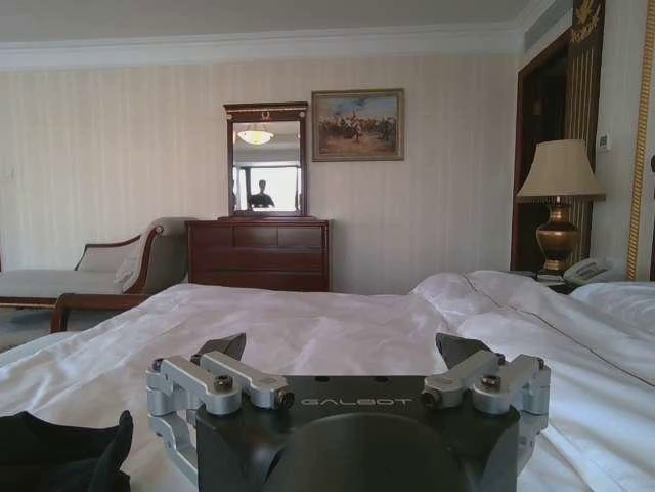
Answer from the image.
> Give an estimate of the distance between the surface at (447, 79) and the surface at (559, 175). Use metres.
1.695 m
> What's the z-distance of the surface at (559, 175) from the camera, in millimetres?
2054 mm
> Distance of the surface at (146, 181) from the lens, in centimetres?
369.8 cm
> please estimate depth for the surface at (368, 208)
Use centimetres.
353.5 cm
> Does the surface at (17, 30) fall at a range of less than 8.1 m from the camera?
yes
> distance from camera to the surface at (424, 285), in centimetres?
163.0 cm
